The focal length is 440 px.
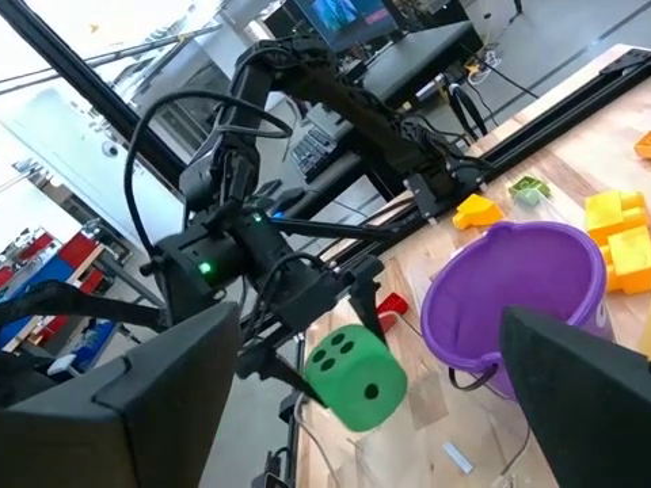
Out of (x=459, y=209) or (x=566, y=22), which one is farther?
(x=566, y=22)

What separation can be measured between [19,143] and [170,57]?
1.849m

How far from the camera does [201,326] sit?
0.295 ft

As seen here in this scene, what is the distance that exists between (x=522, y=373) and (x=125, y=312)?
852 mm

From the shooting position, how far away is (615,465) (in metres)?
0.069

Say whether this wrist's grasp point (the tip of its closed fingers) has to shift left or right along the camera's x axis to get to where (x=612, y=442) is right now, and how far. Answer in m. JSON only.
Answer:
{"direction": "right", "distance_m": 0.034}

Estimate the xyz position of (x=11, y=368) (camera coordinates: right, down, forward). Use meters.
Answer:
(-1.617, 0.640, 2.272)

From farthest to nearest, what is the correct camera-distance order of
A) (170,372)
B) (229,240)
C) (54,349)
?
(54,349) → (229,240) → (170,372)

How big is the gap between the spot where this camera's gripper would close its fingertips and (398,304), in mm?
583

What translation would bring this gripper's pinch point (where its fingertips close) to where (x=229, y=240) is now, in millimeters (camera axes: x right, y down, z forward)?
(-102, -22, 311)

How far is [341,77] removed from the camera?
2.057ft

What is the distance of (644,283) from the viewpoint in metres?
0.438

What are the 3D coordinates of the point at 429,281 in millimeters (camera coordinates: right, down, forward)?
(165, 60, 700)

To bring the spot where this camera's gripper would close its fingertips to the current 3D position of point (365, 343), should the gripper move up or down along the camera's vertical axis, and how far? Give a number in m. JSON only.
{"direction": "down", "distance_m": 0.079}

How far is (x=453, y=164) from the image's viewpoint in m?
0.809

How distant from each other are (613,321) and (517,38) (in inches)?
160.76

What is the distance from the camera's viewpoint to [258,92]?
1.658 feet

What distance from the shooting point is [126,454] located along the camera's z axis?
6.0 cm

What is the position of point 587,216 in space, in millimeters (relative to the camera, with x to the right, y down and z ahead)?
(318, -34, 529)

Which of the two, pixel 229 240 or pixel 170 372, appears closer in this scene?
pixel 170 372

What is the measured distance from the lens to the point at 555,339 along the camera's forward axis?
8.4 cm

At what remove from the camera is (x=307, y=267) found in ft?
1.375

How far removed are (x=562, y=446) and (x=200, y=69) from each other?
5638 mm

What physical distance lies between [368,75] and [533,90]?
196.8 cm

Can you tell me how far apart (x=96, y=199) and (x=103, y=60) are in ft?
4.574

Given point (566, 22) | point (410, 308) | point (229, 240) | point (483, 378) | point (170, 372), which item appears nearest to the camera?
point (170, 372)

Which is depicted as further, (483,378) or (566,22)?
(566,22)
